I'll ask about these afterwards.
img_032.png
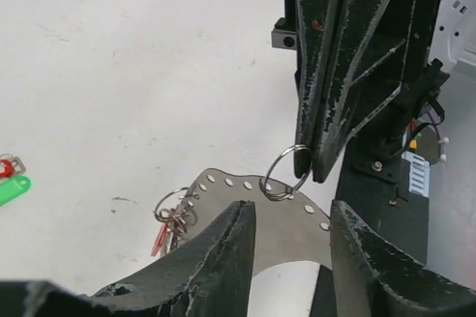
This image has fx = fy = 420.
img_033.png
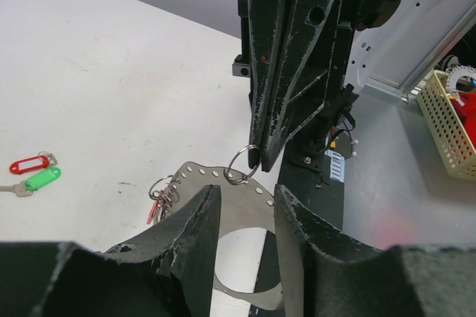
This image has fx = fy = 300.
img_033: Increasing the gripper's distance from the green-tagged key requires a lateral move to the right.
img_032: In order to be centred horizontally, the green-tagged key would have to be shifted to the right.
